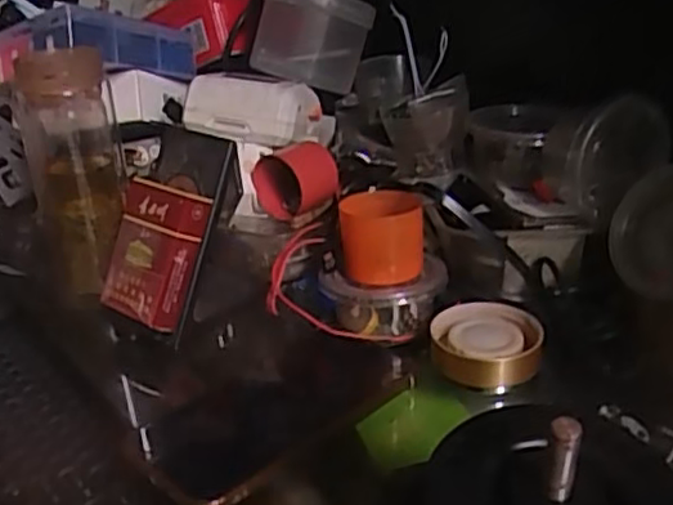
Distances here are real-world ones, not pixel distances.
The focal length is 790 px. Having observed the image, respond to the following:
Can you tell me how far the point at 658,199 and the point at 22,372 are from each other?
20.92 inches

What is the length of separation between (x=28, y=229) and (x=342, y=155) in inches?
10.41

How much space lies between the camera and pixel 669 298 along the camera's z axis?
450 millimetres

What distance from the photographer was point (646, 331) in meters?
0.460

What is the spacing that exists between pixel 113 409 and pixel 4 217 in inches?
7.24

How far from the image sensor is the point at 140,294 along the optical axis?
0.504m

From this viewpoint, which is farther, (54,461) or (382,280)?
(54,461)

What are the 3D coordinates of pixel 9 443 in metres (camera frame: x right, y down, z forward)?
(-0.259, 0.151, 0.605)

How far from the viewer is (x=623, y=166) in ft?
1.746

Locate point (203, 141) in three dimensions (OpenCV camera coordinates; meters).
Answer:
(-0.089, -0.075, 0.531)

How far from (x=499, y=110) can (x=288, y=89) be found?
15.5cm

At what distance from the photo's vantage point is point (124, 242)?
0.521 meters

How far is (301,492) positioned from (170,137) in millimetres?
281

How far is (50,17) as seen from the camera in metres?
0.579

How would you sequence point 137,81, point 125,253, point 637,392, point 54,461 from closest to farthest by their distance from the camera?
point 637,392 < point 125,253 < point 54,461 < point 137,81

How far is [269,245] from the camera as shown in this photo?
1.788ft

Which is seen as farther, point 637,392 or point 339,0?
point 339,0

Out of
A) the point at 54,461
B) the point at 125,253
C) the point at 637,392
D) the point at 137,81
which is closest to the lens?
the point at 637,392

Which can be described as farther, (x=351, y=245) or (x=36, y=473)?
(x=36, y=473)

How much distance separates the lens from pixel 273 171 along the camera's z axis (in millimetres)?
541

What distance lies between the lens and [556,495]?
270 mm

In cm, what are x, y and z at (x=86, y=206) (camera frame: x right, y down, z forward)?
(-17.8, -3.3, 55.6)

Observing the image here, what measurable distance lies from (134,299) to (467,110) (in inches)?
10.81
